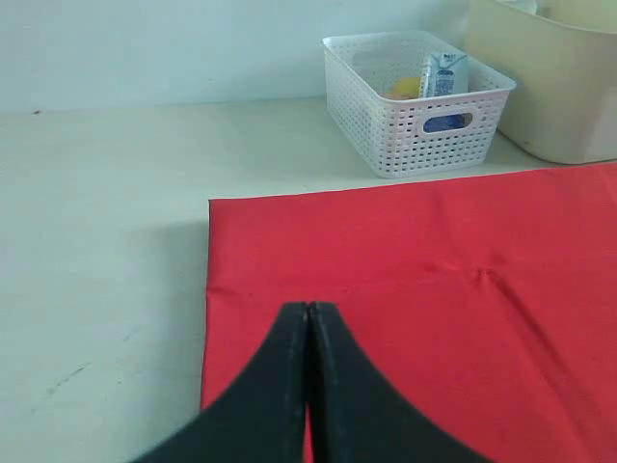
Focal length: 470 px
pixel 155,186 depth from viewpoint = 48 cm
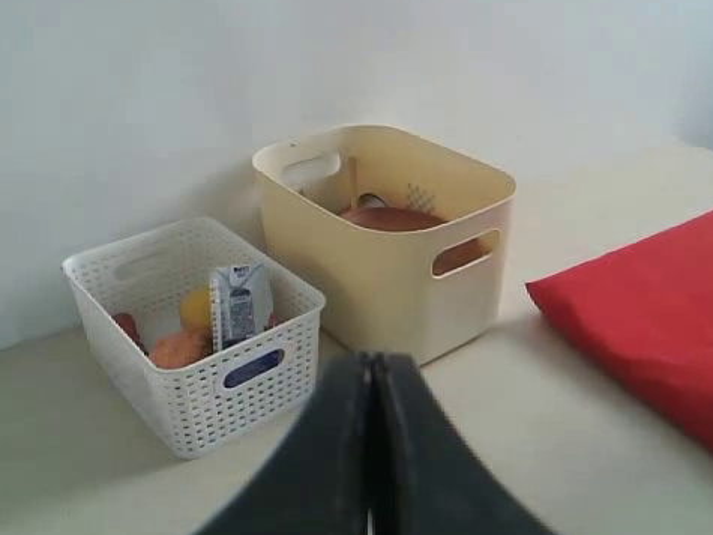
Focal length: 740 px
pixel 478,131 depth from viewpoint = 89 cm
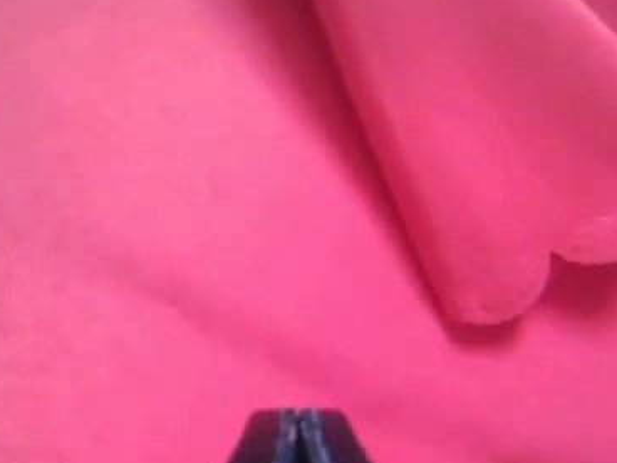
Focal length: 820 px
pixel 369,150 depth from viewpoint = 21 cm
